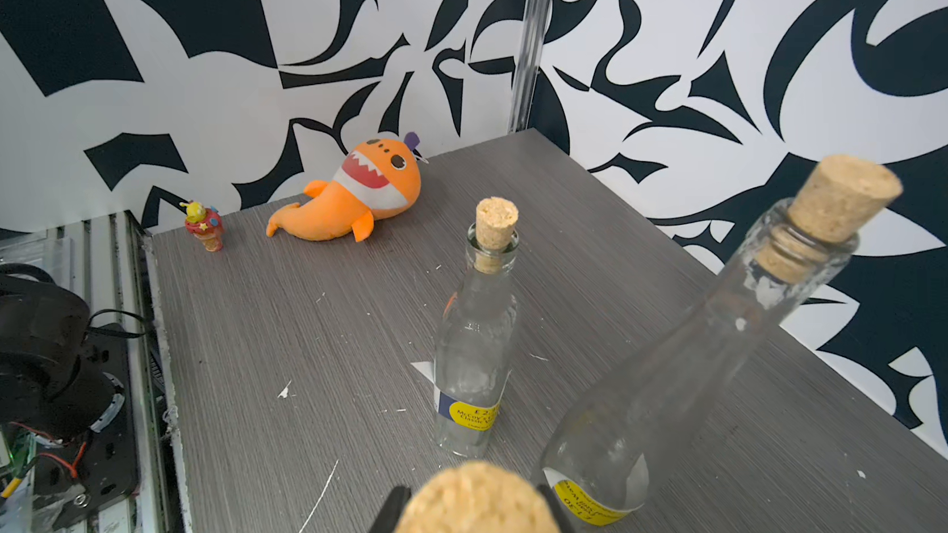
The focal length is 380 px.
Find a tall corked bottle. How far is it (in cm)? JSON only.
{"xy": [610, 456], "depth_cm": 22.7}
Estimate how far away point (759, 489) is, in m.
0.384
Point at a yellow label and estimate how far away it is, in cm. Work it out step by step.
Pixel: (470, 416)
Opposite edges: (451, 416), (496, 416)
Span in pixels = 496 - 451 = 45 px
True span: about 3.5 cm
Distance = focal length * true span / span in pixels = 380 * 3.5 / 45 = 29.6 cm
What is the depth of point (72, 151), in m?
0.488
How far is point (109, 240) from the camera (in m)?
0.525
